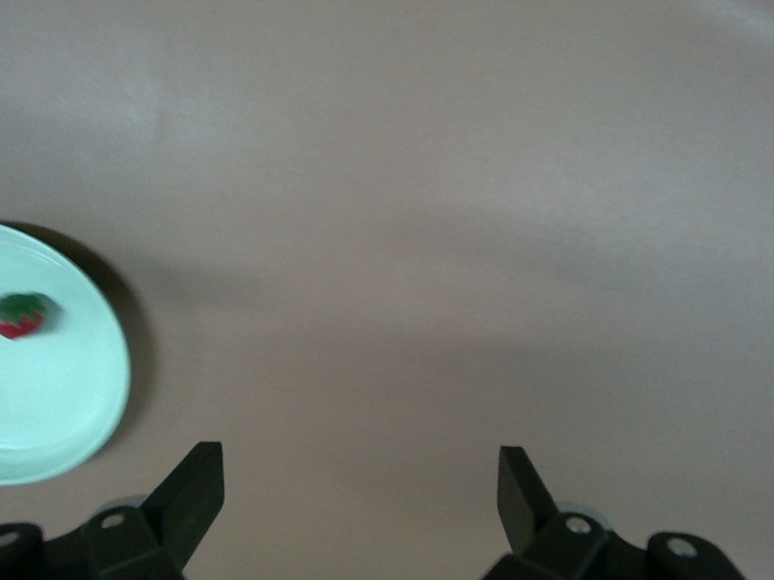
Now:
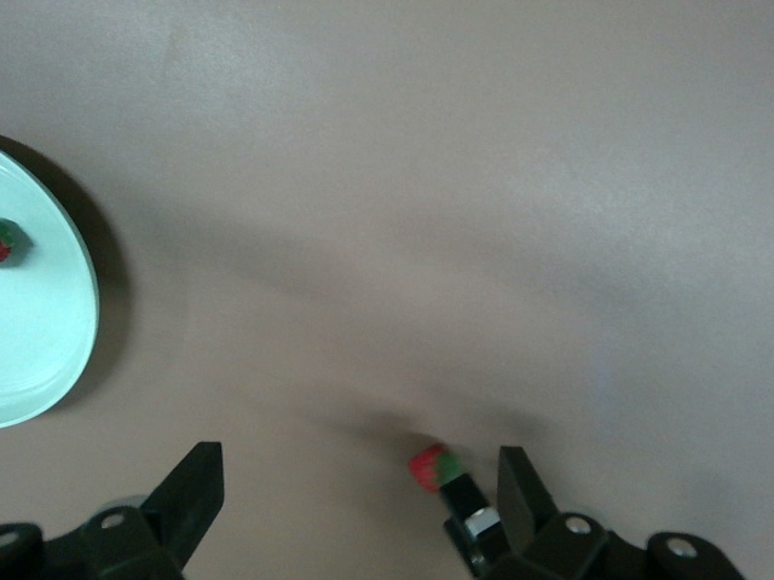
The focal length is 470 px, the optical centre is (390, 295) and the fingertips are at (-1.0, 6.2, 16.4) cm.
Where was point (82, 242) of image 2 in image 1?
[107, 300]
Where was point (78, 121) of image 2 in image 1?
[87, 200]
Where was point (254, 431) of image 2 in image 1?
[275, 443]
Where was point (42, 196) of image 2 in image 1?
[66, 267]
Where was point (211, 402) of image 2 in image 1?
[235, 424]
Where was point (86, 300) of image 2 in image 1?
[115, 350]
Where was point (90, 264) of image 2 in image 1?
[115, 318]
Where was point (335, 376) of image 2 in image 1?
[343, 381]
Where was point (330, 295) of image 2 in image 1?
[329, 310]
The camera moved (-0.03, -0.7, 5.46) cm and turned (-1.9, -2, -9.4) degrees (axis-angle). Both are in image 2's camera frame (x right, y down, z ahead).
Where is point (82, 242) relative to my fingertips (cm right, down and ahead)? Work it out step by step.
In image 1: (107, 300)
Lens distortion: small
With the camera's turn undone = (107, 300) rotated by (1.9, 2, 9.4) degrees = (133, 240)
Parallax in x = 133 - 82 = 51 px
Pixels from centre = 133 - 390 = -257 px
Depth = (focal length * move right - pixels from centre * move ahead) / parallax = (470 * (-0.03) - (-257) * 5.46) / 51 = (-14.1 - (-1403.22)) / 51 = 1389.12 / 51 = 27.2 cm
Right of the camera ~ -18.0 cm
Down from the camera ~ -3.1 cm
Offset = (right, down, depth) - fingertips = (-18.0, -3.1, 27.2) - (-1.0, 6.2, 16.4) = (-17.0, -9.3, 10.8) cm
Would closing now pinch that exact spot? no
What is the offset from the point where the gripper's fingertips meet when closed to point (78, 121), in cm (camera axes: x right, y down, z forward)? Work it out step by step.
In image 1: (87, 200)
Lens distortion: small
With the camera's turn undone = (87, 200) rotated by (1.9, 2, 9.4) degrees = (128, 139)
Parallax in x = 128 - 78 = 50 px
Pixels from centre = 128 - 390 = -262 px
Depth = (focal length * move right - pixels from centre * move ahead) / parallax = (470 * (-0.03) - (-262) * 5.46) / 50 = (-14.1 - (-1430.52)) / 50 = 1416.42 / 50 = 28.3 cm
Right of the camera ~ -19.0 cm
Down from the camera ~ -10.6 cm
Offset = (right, down, depth) - fingertips = (-19.0, -10.6, 28.3) - (-1.0, 6.2, 16.4) = (-18.0, -16.8, 11.9) cm
Would closing now pinch that exact spot? no
